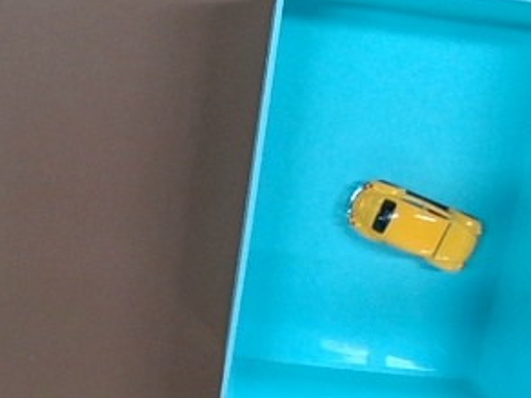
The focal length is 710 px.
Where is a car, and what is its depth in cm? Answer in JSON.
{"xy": [415, 224], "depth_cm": 53.7}
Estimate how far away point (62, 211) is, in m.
0.56
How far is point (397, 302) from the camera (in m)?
0.59
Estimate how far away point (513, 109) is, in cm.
55.3
